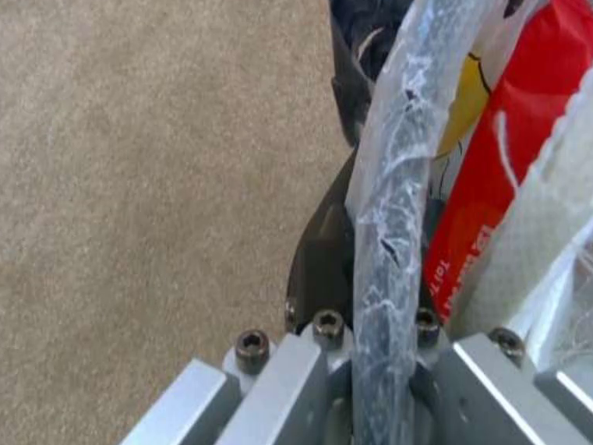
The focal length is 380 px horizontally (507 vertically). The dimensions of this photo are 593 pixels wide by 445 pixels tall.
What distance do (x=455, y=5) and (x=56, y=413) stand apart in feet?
1.279

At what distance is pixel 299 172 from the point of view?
0.451 m

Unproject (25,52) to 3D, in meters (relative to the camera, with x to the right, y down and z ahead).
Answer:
(-0.309, -0.145, 0.444)

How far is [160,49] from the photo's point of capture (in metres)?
0.468

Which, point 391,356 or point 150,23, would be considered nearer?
point 391,356

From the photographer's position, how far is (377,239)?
0.315ft

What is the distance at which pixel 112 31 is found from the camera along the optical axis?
46.7cm

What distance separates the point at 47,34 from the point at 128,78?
103 mm

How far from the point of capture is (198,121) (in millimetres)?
444

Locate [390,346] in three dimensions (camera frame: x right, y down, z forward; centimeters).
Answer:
(2.3, 2.3, 9.2)

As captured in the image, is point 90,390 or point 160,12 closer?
point 90,390

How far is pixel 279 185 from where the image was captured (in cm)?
44.0

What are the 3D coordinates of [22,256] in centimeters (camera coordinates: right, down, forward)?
(-26.5, 2.5, 37.5)

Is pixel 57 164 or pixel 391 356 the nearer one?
pixel 391 356

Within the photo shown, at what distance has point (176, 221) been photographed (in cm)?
40.6

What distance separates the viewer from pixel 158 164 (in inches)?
16.63

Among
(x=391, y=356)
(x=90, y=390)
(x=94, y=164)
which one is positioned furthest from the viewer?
(x=94, y=164)

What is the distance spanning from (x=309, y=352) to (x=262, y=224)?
0.336m

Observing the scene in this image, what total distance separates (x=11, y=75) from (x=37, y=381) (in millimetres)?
260

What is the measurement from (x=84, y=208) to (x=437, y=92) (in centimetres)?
39.4

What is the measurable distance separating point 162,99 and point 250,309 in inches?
8.36

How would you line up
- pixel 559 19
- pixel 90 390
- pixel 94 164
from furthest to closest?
1. pixel 94 164
2. pixel 90 390
3. pixel 559 19

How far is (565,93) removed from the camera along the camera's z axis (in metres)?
0.139
